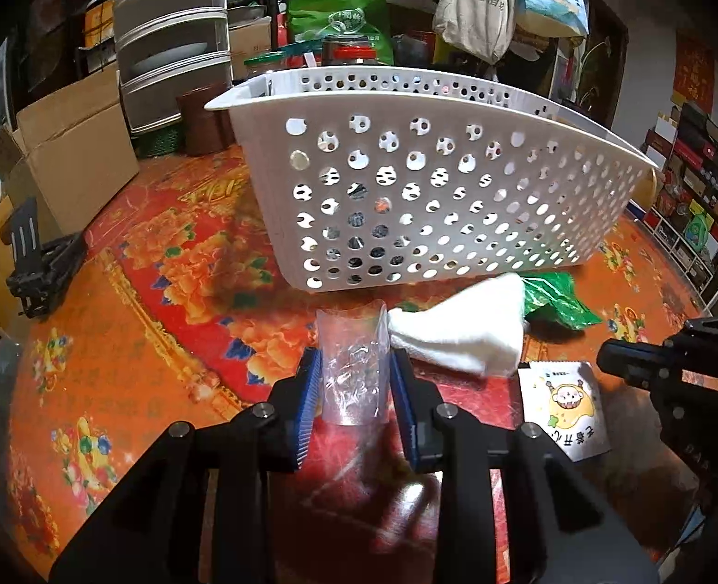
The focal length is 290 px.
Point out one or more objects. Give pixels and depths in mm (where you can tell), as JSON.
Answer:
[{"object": "folded white cloth", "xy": [459, 329], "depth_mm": 131}, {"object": "white perforated basket", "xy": [436, 195], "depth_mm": 119}, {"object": "clear soft plastic cup", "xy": [352, 361]}, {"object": "black clamp stand", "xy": [39, 269]}]

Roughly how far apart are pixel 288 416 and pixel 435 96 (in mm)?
118

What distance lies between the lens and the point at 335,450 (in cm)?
12.2

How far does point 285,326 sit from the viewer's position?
168mm

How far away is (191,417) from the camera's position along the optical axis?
0.12 m

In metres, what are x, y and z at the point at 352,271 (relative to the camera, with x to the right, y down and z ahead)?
(-0.004, -0.011, 0.159)

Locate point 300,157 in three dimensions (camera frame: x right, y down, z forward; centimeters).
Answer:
(-2.3, -5.2, 10.0)

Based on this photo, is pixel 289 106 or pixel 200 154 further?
pixel 200 154

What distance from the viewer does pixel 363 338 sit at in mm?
125

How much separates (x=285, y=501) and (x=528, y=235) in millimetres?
196

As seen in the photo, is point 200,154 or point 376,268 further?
point 200,154

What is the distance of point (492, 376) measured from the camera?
5.78 inches

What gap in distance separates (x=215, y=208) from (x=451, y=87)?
0.933ft

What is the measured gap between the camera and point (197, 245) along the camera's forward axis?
0.22 meters

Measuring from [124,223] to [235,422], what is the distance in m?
0.32

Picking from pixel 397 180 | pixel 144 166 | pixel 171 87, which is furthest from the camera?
pixel 144 166

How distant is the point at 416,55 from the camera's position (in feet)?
2.71

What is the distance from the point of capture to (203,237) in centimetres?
22.5
